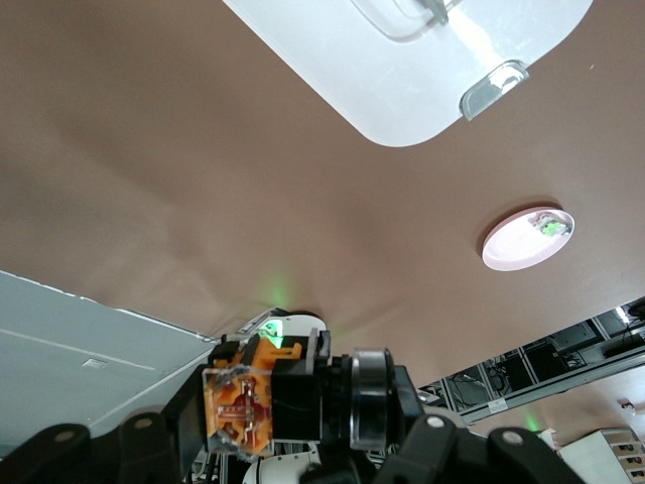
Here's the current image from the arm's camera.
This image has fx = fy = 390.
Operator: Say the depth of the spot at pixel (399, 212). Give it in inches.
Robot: 28in
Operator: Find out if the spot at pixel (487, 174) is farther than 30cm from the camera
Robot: Yes
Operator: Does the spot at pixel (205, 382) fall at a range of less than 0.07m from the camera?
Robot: No
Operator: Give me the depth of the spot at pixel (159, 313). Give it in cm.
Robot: 85cm
